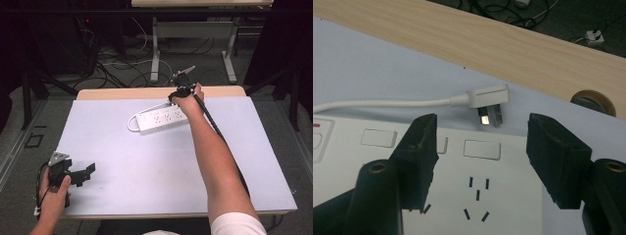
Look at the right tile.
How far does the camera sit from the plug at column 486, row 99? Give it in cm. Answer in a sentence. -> The distance from the camera to the plug at column 486, row 99 is 18.2 cm.
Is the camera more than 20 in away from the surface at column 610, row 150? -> nope
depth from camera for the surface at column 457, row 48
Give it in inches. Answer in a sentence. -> Looking through the camera, the surface at column 457, row 48 is about 10.7 in away.
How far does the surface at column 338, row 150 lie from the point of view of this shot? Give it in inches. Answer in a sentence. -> The surface at column 338, row 150 sits 6.8 in from the camera.
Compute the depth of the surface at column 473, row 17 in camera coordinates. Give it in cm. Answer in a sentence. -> The estimated depth of the surface at column 473, row 17 from the camera is 29.0 cm.
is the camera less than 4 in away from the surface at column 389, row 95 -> nope
